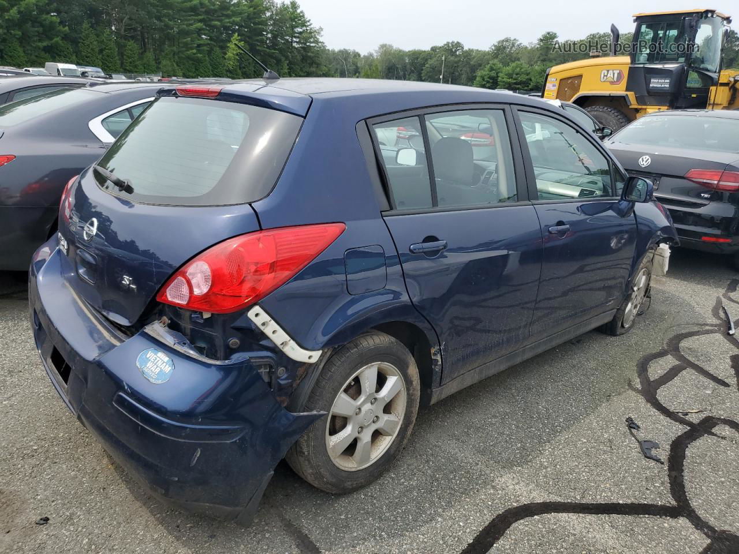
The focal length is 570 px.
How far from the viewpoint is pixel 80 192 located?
8.54 ft

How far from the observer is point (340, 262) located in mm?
2141

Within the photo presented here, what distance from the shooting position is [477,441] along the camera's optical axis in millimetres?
2945

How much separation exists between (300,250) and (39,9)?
5061 cm

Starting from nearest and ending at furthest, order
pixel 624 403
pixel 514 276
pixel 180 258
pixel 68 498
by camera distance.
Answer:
pixel 180 258, pixel 68 498, pixel 514 276, pixel 624 403

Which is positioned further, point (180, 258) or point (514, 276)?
point (514, 276)

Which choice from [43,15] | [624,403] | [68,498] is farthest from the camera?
[43,15]

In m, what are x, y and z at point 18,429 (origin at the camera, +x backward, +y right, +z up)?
(-2.75, -1.68, -0.73)

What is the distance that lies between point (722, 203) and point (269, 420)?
212 inches

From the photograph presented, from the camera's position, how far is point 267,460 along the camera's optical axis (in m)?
2.03

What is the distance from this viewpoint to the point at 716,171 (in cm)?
561

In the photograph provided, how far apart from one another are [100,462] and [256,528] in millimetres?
814

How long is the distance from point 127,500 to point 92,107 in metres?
3.20

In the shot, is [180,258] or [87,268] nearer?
[180,258]

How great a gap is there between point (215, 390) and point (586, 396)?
248cm

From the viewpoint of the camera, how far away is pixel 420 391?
2.75 m

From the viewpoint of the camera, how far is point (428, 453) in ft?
9.22

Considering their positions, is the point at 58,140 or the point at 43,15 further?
the point at 43,15

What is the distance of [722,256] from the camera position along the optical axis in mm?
6898

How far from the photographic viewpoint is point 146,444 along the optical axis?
1.89m

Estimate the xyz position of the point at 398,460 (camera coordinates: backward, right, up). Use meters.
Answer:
(-2.73, 0.14, -0.87)

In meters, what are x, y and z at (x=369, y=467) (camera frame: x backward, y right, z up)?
(-2.50, 0.00, -0.83)

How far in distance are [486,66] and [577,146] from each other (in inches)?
3176
